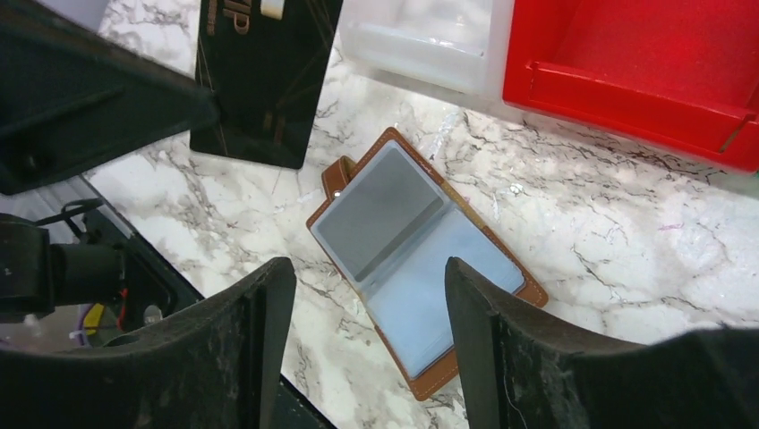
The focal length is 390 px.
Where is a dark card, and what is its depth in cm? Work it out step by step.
Location: (260, 80)
Endpoints: (196, 63), (322, 85)
Apparent size = √((322 − 196)² + (85 − 63)²) = 128 px
True size ≈ 5.3 cm
Distance = focal length × true size / apparent size = 390 × 5.3 / 128 = 16.1 cm
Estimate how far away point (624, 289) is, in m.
0.212
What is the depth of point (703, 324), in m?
0.194
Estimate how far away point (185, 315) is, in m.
0.091
